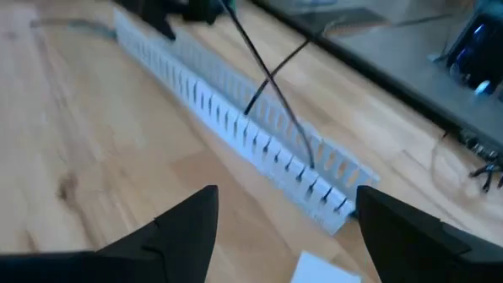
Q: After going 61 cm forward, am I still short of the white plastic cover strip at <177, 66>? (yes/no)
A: no
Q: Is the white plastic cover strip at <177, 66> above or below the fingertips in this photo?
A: In the photo, the white plastic cover strip at <177, 66> is above the fingertips.
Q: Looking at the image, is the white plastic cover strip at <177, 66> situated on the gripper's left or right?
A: Going by the photo, left.
